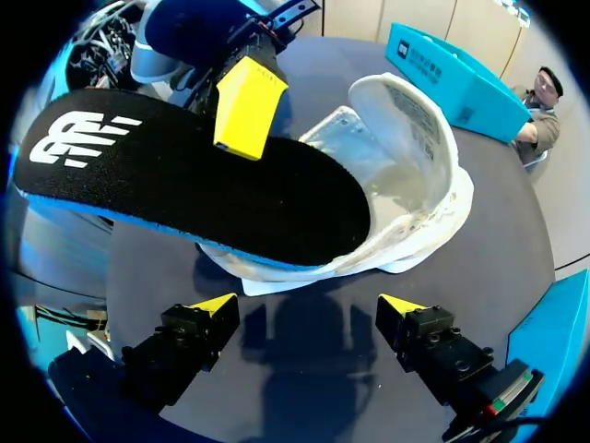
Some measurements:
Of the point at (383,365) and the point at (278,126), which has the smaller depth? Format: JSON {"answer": "point at (383,365)"}
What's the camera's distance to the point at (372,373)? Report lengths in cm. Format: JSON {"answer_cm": 15.1}
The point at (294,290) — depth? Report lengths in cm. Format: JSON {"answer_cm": 18.5}
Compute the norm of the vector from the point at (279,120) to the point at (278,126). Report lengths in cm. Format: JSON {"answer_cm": 1.7}
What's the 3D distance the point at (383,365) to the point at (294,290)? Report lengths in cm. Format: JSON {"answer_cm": 12.7}
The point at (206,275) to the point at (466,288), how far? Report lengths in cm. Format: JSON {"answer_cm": 31.3}
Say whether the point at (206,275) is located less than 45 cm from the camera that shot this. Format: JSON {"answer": true}
